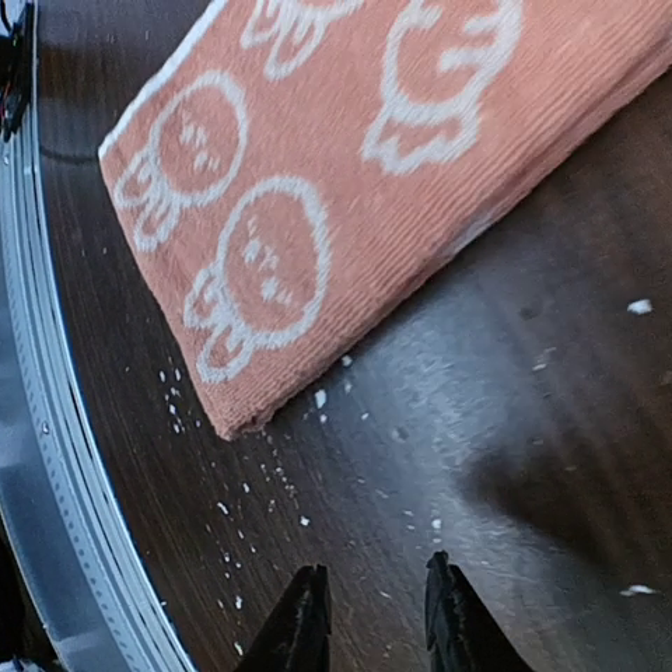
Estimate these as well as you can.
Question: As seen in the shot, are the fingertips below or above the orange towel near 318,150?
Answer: The fingertips appear below the orange towel near 318,150 in the shot.

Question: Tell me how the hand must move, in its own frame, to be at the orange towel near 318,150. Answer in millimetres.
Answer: Go 16 millimetres to the left, 84 millimetres up and 64 millimetres forward.

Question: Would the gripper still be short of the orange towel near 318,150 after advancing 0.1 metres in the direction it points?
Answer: no

